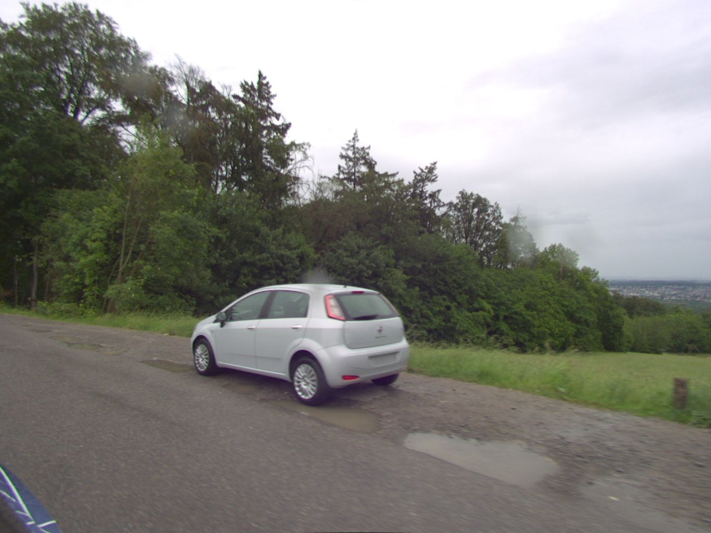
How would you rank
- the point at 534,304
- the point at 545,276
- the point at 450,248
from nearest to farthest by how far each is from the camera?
the point at 450,248 → the point at 534,304 → the point at 545,276

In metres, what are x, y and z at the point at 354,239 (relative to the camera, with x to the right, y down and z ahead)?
(-0.02, -2.51, 42.57)

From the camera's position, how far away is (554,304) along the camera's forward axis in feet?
244

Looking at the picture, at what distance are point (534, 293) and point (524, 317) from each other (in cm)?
574

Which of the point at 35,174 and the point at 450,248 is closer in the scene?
the point at 35,174

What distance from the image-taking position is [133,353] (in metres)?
23.8

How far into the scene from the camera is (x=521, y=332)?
205ft

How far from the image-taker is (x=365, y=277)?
42.5 meters

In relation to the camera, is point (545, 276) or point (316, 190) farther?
point (545, 276)

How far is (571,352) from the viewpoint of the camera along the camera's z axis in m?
75.7

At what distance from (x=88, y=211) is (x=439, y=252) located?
36459 millimetres

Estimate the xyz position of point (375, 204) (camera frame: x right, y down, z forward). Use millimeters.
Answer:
(2285, -6782, 49839)

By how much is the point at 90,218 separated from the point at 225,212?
339 inches

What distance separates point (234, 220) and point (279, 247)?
13.2ft

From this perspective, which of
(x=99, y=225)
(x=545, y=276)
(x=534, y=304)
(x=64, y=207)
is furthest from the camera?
(x=545, y=276)

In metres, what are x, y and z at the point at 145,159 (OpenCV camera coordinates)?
(-1.14, -0.56, 2.42)

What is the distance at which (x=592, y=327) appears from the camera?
7860cm

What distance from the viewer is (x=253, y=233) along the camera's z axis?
36873mm

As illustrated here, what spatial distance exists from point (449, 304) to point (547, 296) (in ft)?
93.7

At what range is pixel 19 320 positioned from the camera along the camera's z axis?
16829mm

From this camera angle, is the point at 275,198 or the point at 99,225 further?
the point at 275,198

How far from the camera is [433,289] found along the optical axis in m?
51.5

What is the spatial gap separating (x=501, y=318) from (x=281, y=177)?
3525 cm
